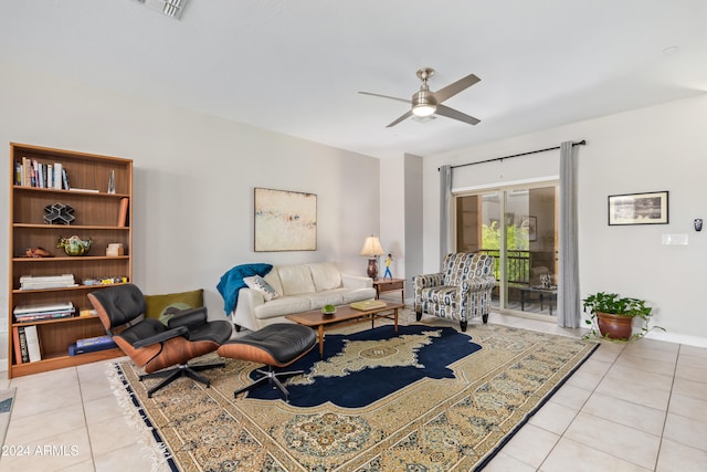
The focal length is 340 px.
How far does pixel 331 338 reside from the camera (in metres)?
4.09

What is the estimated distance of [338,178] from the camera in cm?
594

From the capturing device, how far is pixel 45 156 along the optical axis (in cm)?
332

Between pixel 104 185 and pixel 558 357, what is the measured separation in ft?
16.6

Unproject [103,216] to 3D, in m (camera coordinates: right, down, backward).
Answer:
(-2.68, -0.21, -3.63)

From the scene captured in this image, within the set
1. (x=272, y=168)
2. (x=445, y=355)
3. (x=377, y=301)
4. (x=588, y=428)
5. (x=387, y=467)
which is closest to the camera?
(x=387, y=467)

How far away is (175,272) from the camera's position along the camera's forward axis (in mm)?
4129

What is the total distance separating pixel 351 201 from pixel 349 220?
35cm

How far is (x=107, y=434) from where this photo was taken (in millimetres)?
2111

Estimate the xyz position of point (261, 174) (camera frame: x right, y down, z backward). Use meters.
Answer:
(-1.34, -0.90, -4.93)

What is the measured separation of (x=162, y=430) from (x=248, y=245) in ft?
9.53

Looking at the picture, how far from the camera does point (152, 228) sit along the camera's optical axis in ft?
13.0

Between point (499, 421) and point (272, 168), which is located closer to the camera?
point (499, 421)

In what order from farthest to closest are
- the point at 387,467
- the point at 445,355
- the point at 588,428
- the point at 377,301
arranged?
the point at 377,301, the point at 445,355, the point at 588,428, the point at 387,467

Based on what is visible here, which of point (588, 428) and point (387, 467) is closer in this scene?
point (387, 467)

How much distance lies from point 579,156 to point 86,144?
6058mm

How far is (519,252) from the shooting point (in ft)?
17.8

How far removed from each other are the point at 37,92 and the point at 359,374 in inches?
162

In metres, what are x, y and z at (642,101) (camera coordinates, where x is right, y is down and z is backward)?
(3.39, -1.58, -3.98)

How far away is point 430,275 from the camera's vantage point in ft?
16.6

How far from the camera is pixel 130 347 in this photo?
2.61m

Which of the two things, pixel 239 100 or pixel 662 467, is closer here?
pixel 662 467

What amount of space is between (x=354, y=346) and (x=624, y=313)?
3.30m
